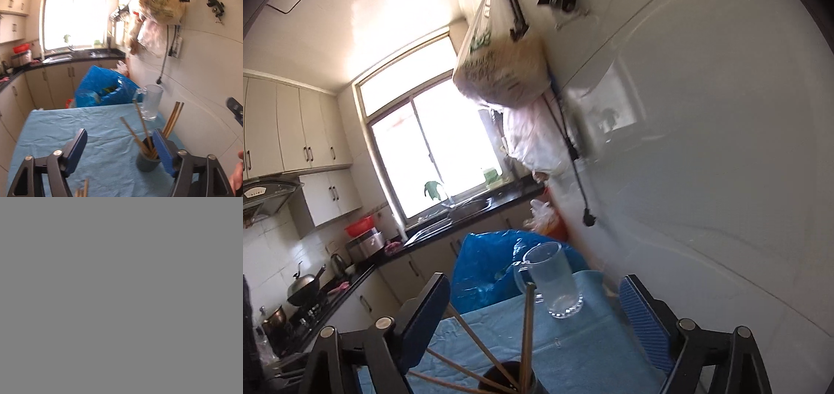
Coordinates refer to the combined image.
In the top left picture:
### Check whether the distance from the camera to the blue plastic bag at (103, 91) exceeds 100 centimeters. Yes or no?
no

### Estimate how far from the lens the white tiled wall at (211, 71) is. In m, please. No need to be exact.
0.33 meters

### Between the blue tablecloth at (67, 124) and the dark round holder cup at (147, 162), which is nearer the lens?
the dark round holder cup

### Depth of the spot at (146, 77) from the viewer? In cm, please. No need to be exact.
90 centimeters

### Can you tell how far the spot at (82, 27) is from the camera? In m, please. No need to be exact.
1.51 meters

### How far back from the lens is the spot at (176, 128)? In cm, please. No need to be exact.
57 centimeters

